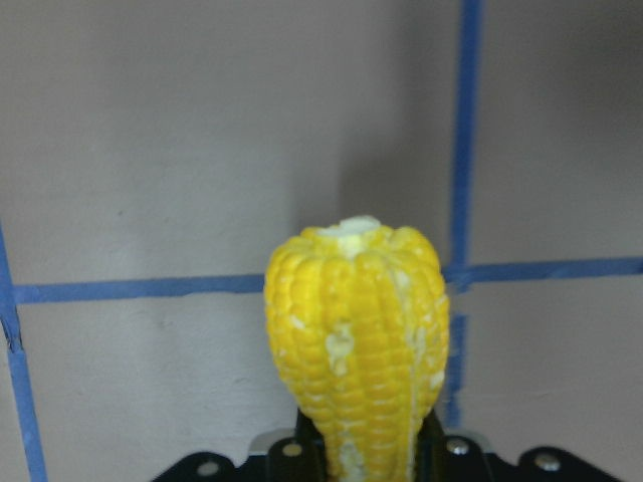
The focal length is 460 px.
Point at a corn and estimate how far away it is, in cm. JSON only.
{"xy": [358, 301], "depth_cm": 13.0}
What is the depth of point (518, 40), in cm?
25.1
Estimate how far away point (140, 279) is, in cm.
27.1
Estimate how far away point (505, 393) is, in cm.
29.6
